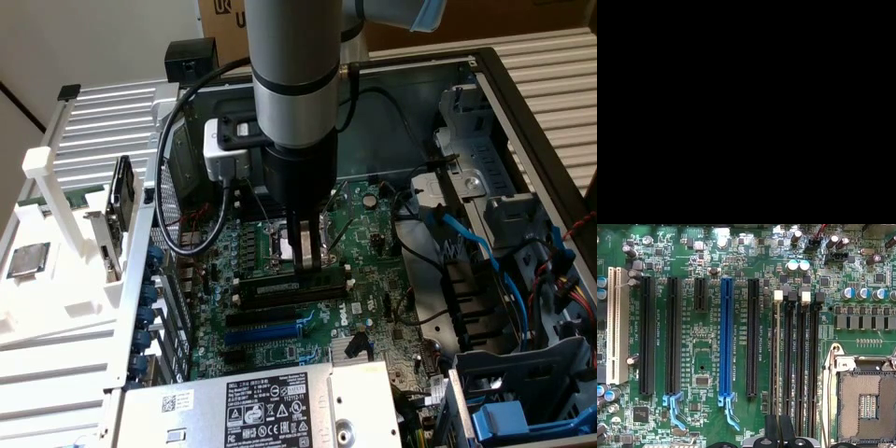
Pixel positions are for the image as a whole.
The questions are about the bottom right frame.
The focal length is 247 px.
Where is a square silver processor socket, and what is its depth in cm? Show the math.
Position in the image: (870, 405)
Opposite edges: (867, 443), (868, 373)
Size in pixels = √((868 - 867)² + (443 - 373)²) = 70 px
Physical size ≈ 5.9 cm
Distance from the camera = focal length · physical size / size in pixels = 247 · 5.9 / 70 = 20.8 cm
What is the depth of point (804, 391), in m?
0.20
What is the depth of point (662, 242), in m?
0.20
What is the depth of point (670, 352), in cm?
19.3
